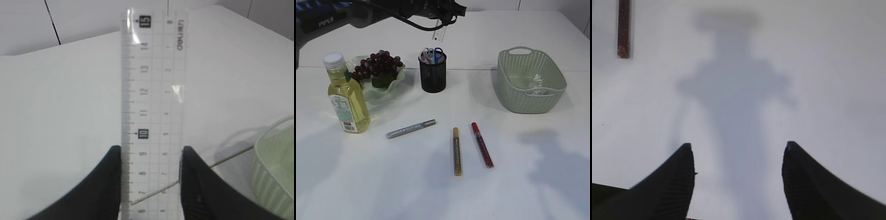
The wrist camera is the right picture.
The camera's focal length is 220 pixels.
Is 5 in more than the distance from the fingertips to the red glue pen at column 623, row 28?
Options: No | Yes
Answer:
No
